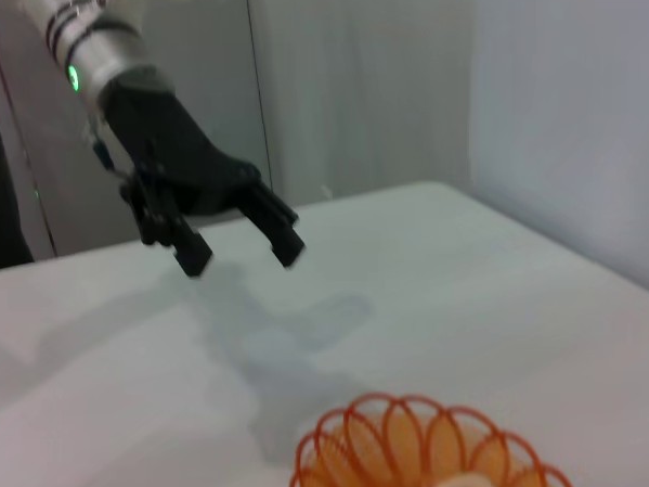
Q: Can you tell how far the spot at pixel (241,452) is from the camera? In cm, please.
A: roughly 45.7 centimetres
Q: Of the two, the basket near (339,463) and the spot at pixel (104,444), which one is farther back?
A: the spot at pixel (104,444)
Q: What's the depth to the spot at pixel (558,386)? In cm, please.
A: roughly 50.5 centimetres
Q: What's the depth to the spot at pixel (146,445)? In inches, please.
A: roughly 18.5 inches
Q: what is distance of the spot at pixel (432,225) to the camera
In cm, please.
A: roughly 80.0 centimetres
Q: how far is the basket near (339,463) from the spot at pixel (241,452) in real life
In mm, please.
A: roughly 101 millimetres
